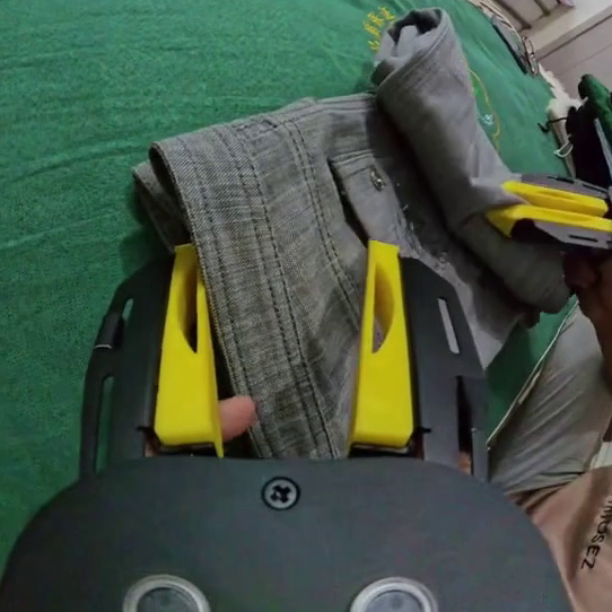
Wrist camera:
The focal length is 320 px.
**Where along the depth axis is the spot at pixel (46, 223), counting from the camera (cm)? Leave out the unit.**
13.5

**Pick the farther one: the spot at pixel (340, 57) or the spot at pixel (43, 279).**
spot at pixel (340, 57)

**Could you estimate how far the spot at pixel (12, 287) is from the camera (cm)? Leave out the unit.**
12.6

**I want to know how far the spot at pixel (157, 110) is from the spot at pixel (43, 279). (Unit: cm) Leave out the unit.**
12.7

